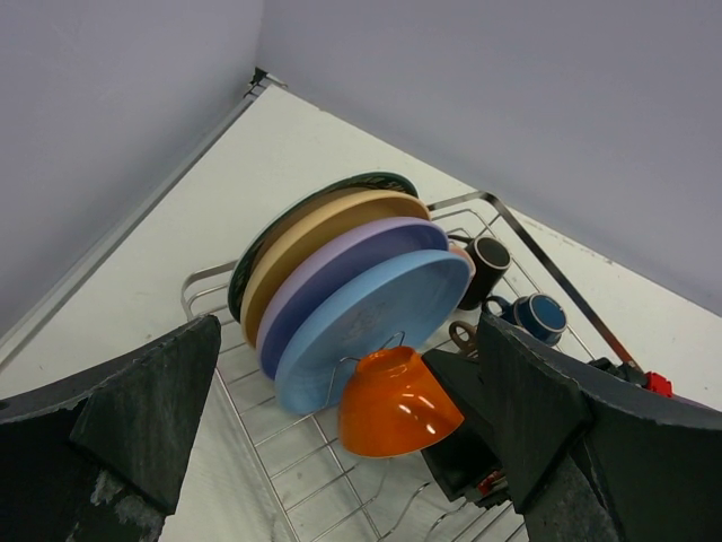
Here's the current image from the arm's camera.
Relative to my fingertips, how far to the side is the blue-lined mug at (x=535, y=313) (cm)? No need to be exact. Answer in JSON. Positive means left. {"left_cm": -19}
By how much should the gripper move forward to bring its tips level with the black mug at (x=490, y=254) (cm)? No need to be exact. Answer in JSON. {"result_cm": 27}
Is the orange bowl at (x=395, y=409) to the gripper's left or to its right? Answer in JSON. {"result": "right"}
